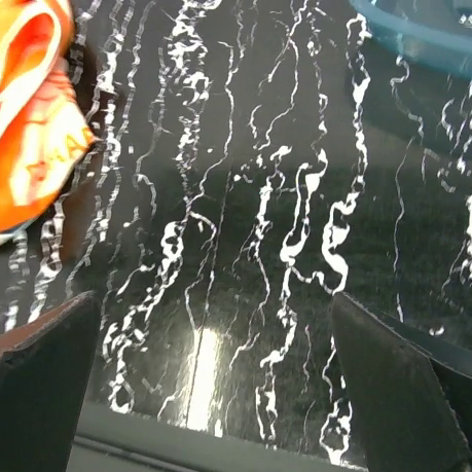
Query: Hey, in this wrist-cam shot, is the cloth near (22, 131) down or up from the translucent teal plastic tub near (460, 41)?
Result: down
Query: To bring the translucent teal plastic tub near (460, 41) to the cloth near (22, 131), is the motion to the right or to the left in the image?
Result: left
